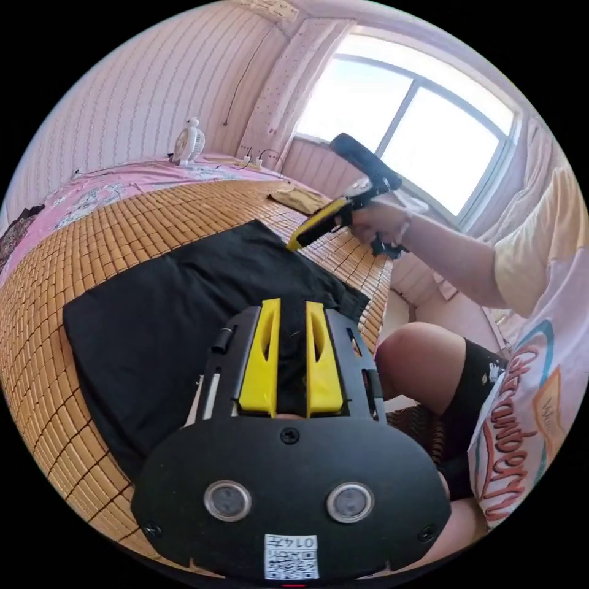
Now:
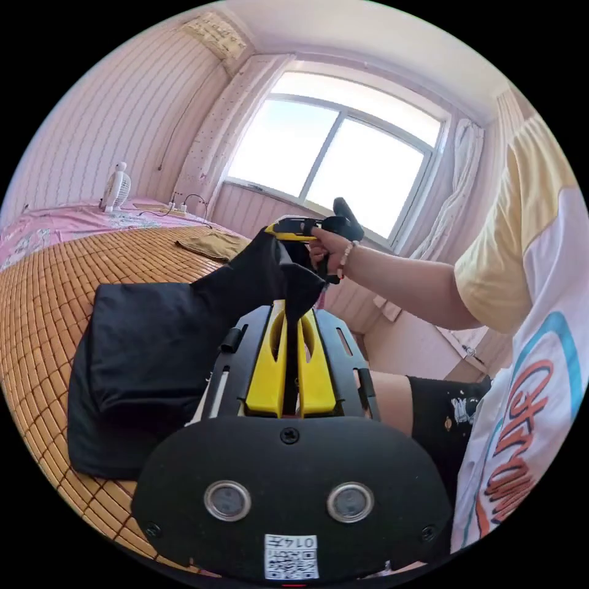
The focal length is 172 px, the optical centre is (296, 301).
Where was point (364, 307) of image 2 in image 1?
[422, 280]
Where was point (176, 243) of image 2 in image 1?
[268, 196]
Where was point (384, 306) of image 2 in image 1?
[442, 283]
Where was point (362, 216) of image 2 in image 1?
[432, 187]
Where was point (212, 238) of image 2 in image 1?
[297, 193]
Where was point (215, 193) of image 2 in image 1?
[286, 148]
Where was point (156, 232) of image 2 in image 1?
[243, 184]
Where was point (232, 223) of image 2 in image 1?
[303, 178]
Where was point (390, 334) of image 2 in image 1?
[443, 311]
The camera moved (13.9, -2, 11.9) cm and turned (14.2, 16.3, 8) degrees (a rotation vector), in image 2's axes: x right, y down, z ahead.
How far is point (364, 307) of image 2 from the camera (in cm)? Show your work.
Match in image 1: (422, 280)
Lens distortion: too large to triangulate
Depth by eye ≈ 210.2 cm
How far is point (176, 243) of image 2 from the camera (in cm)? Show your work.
Match in image 1: (268, 196)
Lens distortion: too large to triangulate
Depth by eye ≈ 67.3 cm
